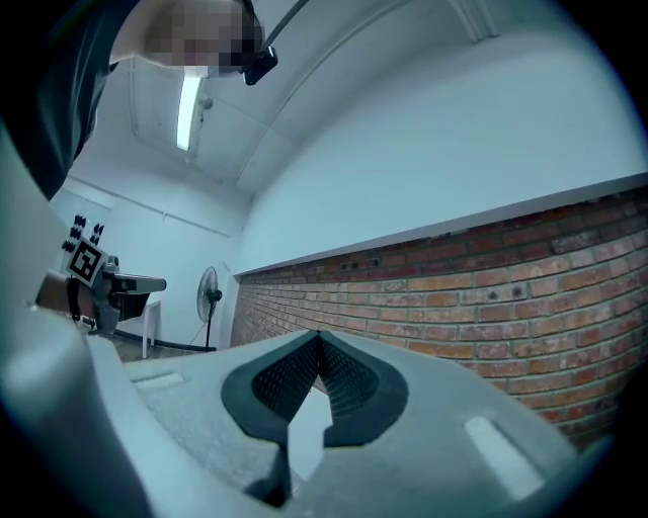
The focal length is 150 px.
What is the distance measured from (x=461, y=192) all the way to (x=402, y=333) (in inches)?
21.23

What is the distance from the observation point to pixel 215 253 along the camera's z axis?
7.762 ft

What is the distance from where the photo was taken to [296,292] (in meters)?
1.128

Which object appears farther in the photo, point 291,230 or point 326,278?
point 291,230

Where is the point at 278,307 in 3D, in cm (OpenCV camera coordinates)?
(-38.5, 42.8, 125.9)

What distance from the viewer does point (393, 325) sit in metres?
0.560

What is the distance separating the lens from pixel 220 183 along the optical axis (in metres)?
2.492

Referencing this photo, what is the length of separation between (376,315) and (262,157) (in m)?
2.488

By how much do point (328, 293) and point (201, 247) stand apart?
2.538 m

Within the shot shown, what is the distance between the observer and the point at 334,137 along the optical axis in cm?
105.2

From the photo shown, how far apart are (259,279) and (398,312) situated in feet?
5.370

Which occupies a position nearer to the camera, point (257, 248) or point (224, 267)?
point (257, 248)

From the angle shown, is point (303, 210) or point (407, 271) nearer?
point (407, 271)

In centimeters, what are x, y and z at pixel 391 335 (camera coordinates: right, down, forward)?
(27.4, 31.6, 55.2)

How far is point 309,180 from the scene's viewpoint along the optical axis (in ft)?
3.759

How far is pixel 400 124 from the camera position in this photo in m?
0.594

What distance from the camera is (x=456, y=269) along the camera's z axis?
0.442 metres

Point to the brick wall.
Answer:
(487, 294)
